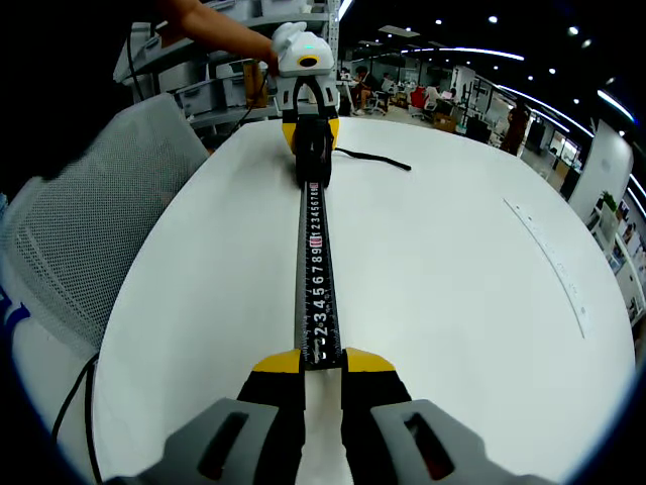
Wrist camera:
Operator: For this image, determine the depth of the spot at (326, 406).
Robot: 0.106 m
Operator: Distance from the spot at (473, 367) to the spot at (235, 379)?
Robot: 0.174 m
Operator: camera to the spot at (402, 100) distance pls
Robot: 4.053 m
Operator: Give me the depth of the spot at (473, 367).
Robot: 0.117 m
